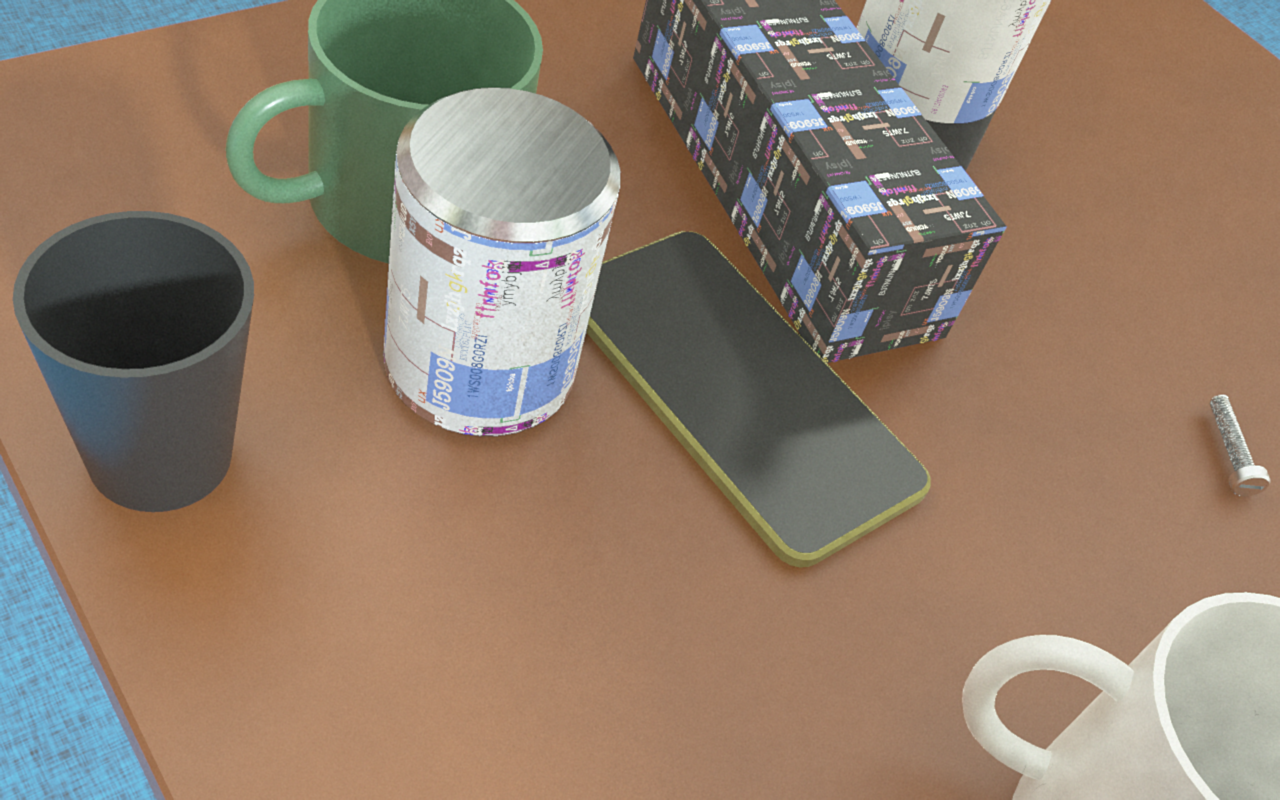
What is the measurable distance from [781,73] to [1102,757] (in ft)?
1.01

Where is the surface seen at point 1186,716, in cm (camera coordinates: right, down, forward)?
(18.1, 10.5, 44.4)

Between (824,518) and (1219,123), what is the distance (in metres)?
0.39

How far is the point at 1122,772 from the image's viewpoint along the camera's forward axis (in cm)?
37.6

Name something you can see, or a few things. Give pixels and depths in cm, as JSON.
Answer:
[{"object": "phone", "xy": [751, 399], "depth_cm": 52.7}, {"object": "box", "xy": [821, 168], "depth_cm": 53.0}]

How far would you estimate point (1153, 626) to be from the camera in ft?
1.66

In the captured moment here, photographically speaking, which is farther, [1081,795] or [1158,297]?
[1158,297]

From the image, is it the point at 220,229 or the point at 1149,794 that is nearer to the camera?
the point at 1149,794

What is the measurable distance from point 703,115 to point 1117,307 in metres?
0.21

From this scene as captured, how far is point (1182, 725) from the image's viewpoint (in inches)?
17.63

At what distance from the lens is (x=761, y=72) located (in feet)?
1.84

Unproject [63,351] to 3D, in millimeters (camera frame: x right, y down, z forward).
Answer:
(-186, -16, 431)

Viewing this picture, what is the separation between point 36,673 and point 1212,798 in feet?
3.63

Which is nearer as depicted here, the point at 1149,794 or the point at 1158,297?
the point at 1149,794

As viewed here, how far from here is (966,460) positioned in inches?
21.25

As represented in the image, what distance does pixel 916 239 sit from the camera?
51.3 cm

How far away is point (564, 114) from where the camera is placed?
45.6cm

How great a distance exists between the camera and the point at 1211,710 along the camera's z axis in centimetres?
43.7
